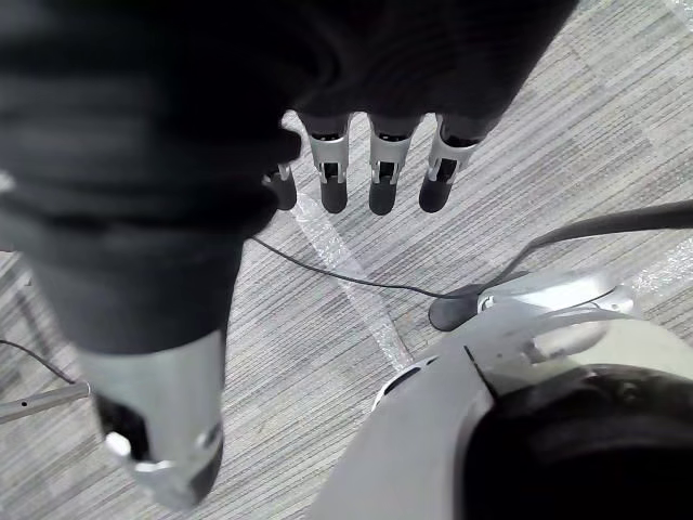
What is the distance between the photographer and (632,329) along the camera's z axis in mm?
163

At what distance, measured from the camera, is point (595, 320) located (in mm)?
173

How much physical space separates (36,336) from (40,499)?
425mm

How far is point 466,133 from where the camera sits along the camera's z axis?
4.80 inches

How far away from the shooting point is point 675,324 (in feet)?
1.72

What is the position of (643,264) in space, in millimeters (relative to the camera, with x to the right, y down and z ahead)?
(508, -9, 542)

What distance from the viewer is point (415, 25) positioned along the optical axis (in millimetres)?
65

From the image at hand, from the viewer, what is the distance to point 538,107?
589 millimetres

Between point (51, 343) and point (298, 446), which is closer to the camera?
point (298, 446)

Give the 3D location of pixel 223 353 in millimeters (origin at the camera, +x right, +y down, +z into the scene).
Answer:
(-27, 20, 77)

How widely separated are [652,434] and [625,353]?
2.25 inches

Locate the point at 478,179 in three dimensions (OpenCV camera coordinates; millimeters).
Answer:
(258, -169, 607)

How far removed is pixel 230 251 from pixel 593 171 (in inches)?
27.62

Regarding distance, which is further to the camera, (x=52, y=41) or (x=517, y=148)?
(x=517, y=148)

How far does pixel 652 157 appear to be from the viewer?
54.7 centimetres

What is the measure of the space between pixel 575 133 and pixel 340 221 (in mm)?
444

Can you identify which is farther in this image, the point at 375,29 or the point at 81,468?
the point at 81,468

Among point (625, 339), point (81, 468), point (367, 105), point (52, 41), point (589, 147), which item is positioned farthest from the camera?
point (81, 468)

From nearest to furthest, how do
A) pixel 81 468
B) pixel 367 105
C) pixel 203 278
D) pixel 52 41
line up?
pixel 52 41, pixel 203 278, pixel 367 105, pixel 81 468

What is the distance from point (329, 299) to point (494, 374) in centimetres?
55.5

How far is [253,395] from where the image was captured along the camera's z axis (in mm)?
675

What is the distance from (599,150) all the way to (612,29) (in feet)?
0.73

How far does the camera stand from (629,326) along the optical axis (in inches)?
6.63
